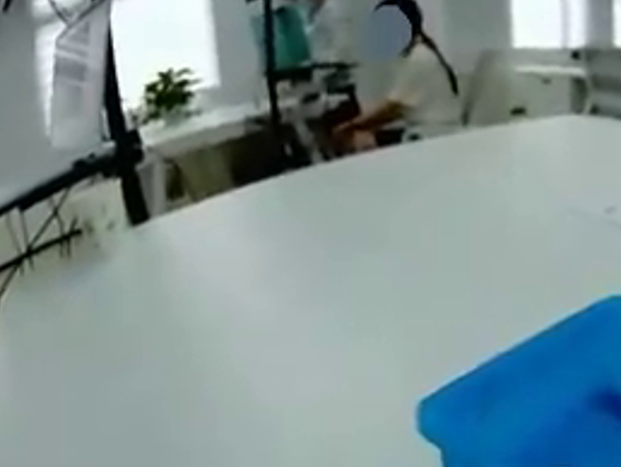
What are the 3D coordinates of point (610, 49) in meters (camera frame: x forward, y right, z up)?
(2.426, 1.589, 1.140)

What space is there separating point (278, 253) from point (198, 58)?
4297 mm

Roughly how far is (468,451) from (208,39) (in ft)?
15.337

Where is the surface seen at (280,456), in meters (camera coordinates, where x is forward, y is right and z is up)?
(0.224, -0.019, -0.101)

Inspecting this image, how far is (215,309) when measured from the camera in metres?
0.392

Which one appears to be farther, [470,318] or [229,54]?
[229,54]

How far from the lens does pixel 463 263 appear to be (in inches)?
14.79

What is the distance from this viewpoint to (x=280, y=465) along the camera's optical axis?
0.218 metres

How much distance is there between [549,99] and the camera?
9.696 ft

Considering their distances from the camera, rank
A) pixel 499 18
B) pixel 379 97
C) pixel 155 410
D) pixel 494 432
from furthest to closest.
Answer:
pixel 499 18 > pixel 379 97 > pixel 155 410 > pixel 494 432

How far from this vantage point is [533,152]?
2.286 ft

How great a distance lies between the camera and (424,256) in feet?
1.324

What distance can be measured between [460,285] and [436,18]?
4124 millimetres

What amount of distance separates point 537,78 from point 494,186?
2.936 metres

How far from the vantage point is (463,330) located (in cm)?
28.9

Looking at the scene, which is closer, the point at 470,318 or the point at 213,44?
the point at 470,318

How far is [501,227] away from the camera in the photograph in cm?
43.2

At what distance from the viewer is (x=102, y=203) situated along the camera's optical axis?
0.598 metres

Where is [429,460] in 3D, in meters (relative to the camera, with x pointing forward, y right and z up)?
(0.197, 0.048, -0.097)

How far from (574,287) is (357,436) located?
0.188 meters

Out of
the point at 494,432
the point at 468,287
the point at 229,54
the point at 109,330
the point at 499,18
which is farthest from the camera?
the point at 229,54

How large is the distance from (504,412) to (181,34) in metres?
4.636

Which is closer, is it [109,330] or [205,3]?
[109,330]
